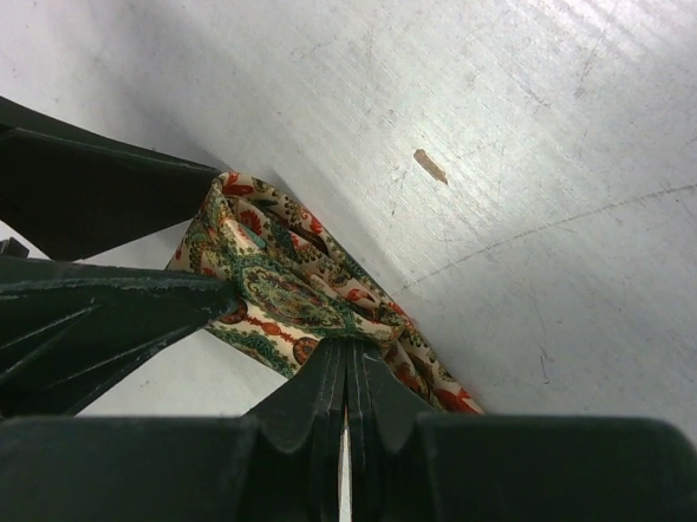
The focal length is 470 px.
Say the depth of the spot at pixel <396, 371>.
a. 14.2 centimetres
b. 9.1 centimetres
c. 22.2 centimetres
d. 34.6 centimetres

a

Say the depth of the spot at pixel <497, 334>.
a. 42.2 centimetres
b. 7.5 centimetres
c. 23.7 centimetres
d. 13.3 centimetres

d

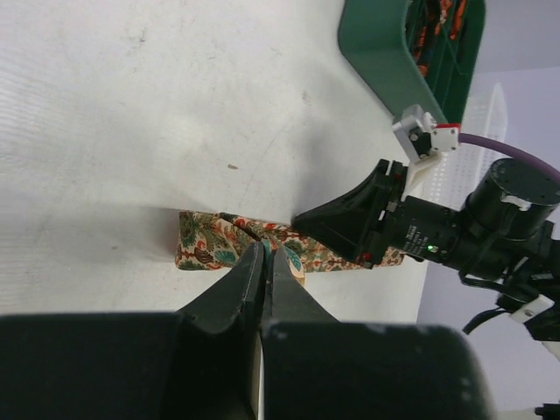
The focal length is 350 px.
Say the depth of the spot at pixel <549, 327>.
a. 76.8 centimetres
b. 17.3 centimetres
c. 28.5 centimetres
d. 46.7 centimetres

c

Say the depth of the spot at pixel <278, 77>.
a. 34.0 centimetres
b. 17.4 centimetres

a

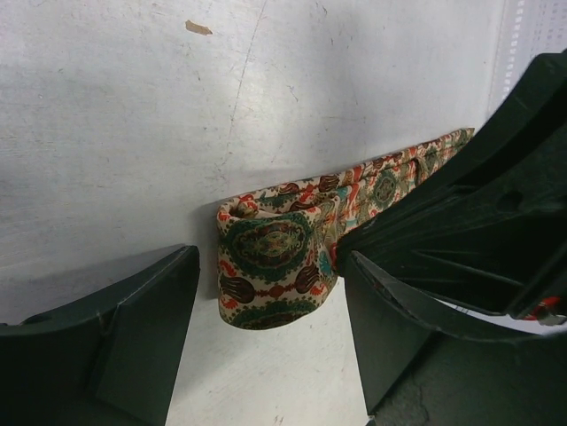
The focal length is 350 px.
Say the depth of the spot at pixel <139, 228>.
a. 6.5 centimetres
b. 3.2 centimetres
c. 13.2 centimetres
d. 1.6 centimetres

c

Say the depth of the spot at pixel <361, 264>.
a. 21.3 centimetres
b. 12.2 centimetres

b

